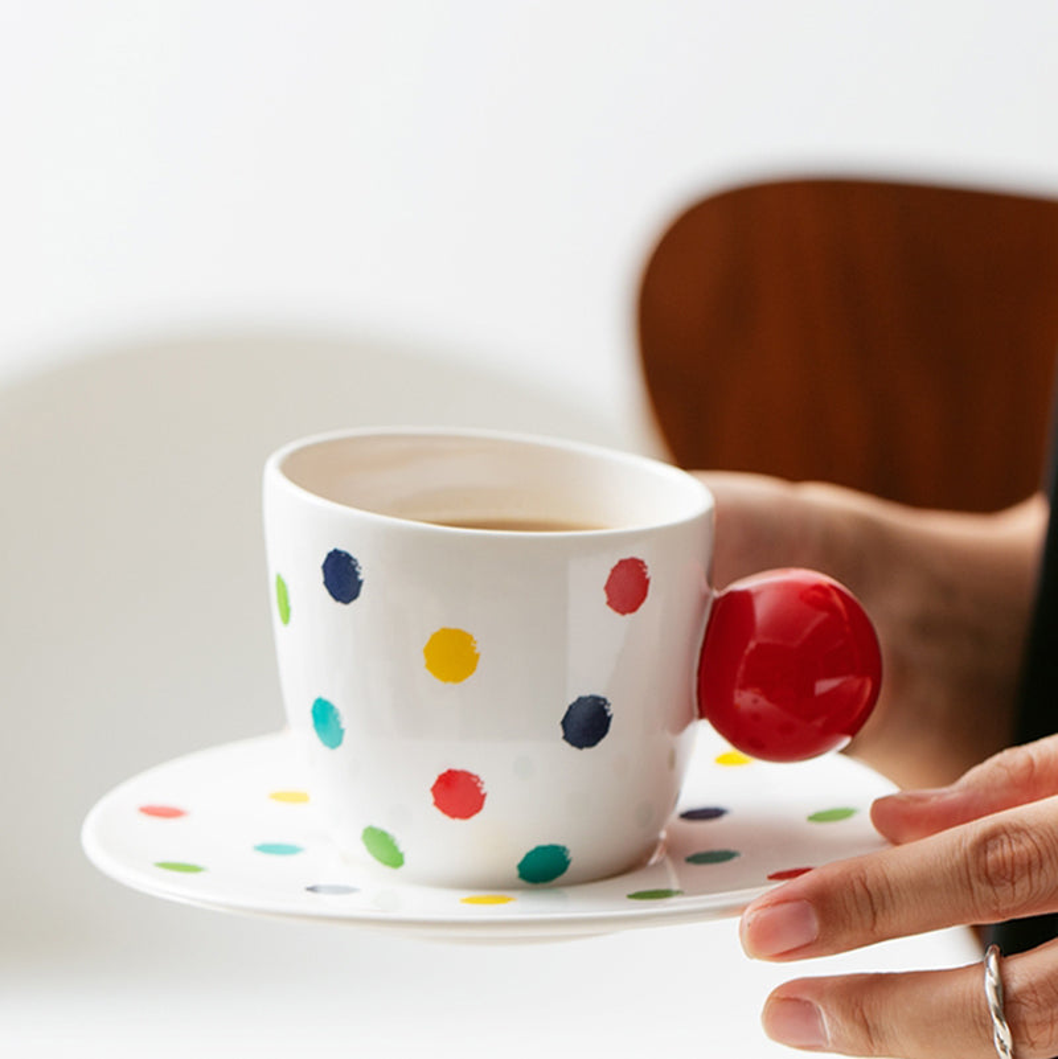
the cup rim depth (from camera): 48.3 centimetres
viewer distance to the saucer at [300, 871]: 43.3 centimetres
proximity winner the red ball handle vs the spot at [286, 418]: the red ball handle
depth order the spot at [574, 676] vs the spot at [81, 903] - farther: the spot at [81, 903]
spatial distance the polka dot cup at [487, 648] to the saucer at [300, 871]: 5.6 centimetres
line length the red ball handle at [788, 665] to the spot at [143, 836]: 12.4 centimetres
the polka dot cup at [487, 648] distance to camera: 41.9 centimetres
